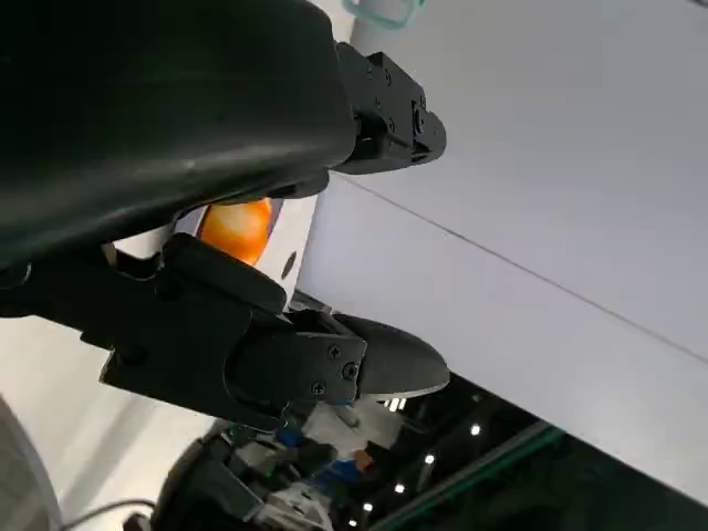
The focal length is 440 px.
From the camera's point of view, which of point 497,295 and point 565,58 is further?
point 497,295

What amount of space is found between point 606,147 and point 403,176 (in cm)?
27.1

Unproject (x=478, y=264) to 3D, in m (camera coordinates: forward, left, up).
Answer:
(0.696, -0.189, 0.004)

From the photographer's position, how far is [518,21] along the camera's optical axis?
51.8 cm

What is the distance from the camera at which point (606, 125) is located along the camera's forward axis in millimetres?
536

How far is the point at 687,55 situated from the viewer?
490 millimetres

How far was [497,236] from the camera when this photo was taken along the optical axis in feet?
2.152

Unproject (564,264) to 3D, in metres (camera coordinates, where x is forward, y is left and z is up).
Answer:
(0.642, -0.303, 0.003)

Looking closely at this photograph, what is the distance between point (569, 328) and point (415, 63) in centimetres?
46.9

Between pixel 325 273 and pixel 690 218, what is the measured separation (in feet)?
1.810

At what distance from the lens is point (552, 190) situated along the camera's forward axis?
59.3cm

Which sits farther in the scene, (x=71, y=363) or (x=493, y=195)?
(x=493, y=195)

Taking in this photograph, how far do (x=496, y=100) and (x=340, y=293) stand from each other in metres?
0.417

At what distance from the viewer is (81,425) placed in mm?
353

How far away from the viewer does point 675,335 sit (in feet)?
2.106

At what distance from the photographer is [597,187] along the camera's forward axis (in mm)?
574

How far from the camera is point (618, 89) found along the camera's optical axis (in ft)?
1.699

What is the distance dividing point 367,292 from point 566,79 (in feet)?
1.463

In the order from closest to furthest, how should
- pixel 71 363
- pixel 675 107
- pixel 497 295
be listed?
1. pixel 71 363
2. pixel 675 107
3. pixel 497 295

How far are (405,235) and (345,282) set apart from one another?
0.148m

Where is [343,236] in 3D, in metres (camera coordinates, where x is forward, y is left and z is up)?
(0.750, 0.028, 0.053)

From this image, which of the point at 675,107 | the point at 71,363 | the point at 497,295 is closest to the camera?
the point at 71,363
